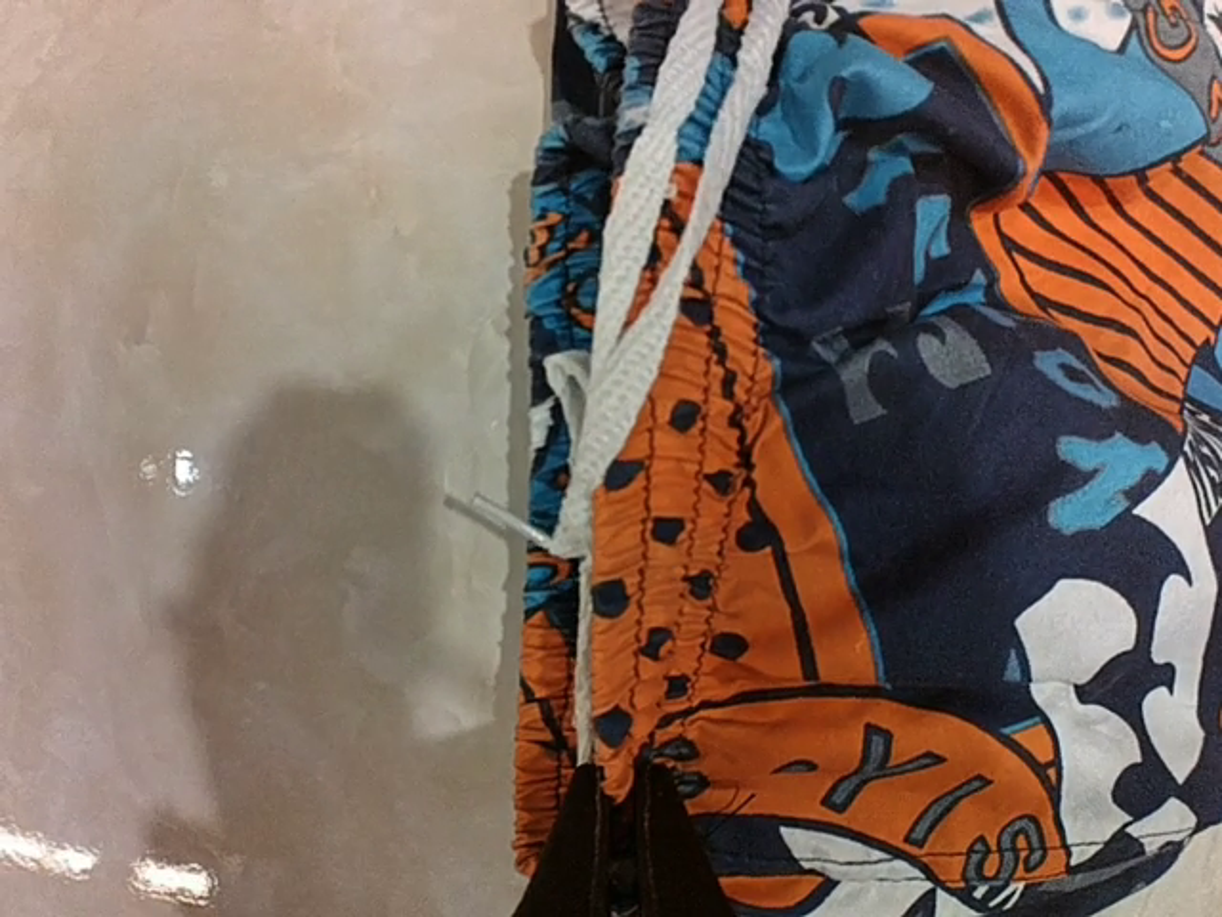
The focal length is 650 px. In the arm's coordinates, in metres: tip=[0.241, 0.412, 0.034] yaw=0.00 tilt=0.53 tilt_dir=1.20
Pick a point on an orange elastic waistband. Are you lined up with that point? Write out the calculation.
Orange elastic waistband: at (688, 575)
Going straight down, the gripper lands at: (592, 734)
Gap right in the image: about 0.013 m
Gap up in the image: about 0.034 m
Image right, in the arm's axes = (cos(yaw), sin(yaw)) = (cos(0.00), sin(0.00)) = (1.000, 0.000)
Image up, in the arm's axes = (-sin(yaw), cos(yaw)) = (0.000, 1.000)
Move = gap right * image right + gap up * image up = 0.013 * (1.000, 0.000) + 0.034 * (0.000, 1.000) = (0.013, 0.034) m
New position = tip + move = (0.241, 0.412) + (0.013, 0.034) = (0.254, 0.446) m
Distance to move = sqrt(0.013^2 + 0.034^2) = 0.036 m
Lined up (within 0.02 m)? 0.036 >= 0.02, so no
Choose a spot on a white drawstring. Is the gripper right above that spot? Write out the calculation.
White drawstring: at (627, 253)
Going straight down, the gripper lands at: (592, 734)
Gap right in the image: about 0.001 m
Gap up in the image: about 0.081 m
Image right, in the arm's axes = (cos(yaw), sin(yaw)) = (cos(0.00), sin(0.00)) = (1.000, 0.000)
Image up, in the arm's axes = (-sin(yaw), cos(yaw)) = (0.000, 1.000)
Move = gap right * image right + gap up * image up = 0.001 * (1.000, 0.000) + 0.081 * (0.000, 1.000) = (0.001, 0.081) m
New position = tip + move = (0.241, 0.412) + (0.001, 0.081) = (0.242, 0.493) m
Distance to move = sqrt(0.001^2 + 0.081^2) = 0.081 m
Lined up (within 0.02 m)? 0.081 >= 0.02, so no
